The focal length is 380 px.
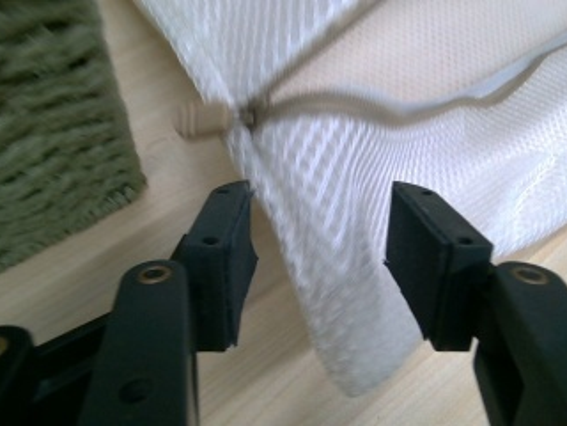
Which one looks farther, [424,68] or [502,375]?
[424,68]

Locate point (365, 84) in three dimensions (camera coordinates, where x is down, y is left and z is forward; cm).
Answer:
(-5.6, -3.6, 16.5)

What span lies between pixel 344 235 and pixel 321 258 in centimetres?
1.1

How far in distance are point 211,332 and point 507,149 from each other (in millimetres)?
159

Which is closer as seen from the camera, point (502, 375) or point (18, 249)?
point (502, 375)

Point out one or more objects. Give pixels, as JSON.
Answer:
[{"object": "mesh bag", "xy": [335, 231]}]

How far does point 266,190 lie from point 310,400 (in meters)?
0.075

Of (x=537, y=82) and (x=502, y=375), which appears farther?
(x=537, y=82)

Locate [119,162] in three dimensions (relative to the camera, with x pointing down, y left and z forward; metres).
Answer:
(-0.016, 0.050, 0.119)

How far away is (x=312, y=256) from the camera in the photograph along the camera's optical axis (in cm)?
12.2

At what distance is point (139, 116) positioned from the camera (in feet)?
0.511

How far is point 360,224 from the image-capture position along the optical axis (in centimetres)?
13.4

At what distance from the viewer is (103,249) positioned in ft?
0.450

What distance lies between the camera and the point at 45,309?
0.128 metres

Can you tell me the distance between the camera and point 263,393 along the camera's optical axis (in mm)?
132

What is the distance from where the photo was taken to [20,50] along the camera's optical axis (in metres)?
0.071

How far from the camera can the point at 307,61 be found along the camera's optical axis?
15.8cm

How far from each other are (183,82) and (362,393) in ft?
0.458
